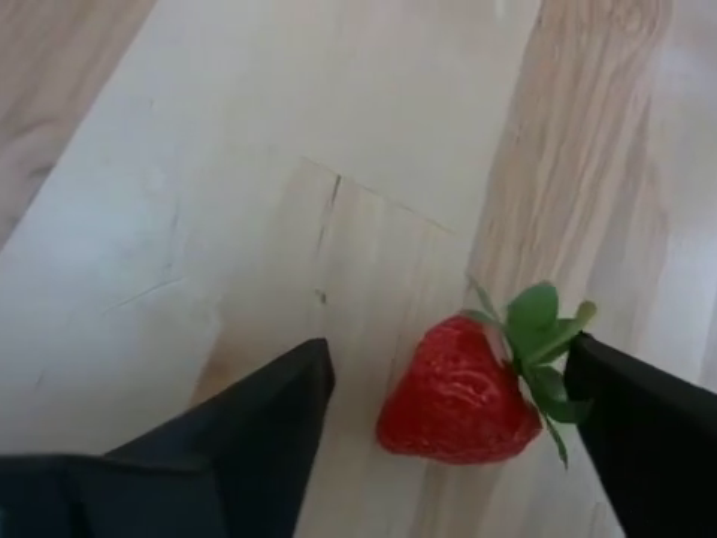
which of the spot at pixel column 138, row 354 and the spot at pixel column 286, row 429 does the camera see from farther away The spot at pixel column 138, row 354.
What's the depth of the spot at pixel column 244, row 96 in this frame? 116 millimeters.
How far from the camera would you say the red toy strawberry at column 459, row 396 is? 98 millimeters.
